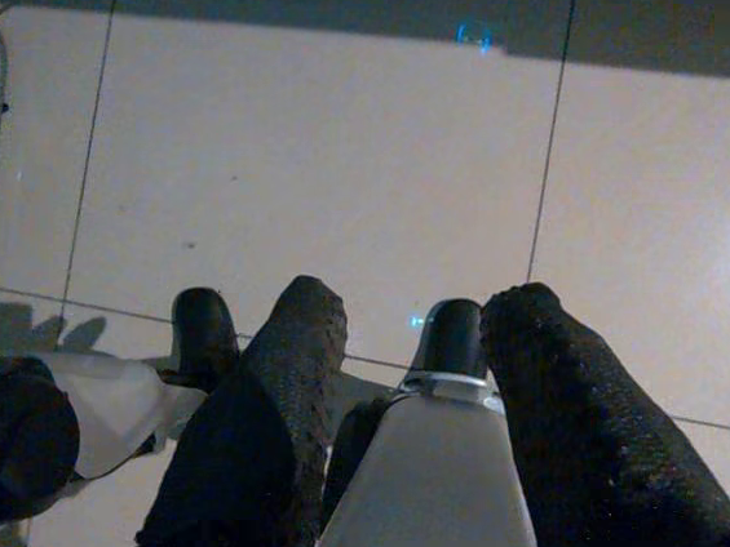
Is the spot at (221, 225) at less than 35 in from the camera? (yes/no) Yes
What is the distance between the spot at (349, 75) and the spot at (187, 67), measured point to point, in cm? 21.0 cm
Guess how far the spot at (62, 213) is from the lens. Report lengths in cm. 69.3 cm
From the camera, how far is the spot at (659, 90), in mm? 550 mm
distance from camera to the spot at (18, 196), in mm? 706 mm
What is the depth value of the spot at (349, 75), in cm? 61.4 cm
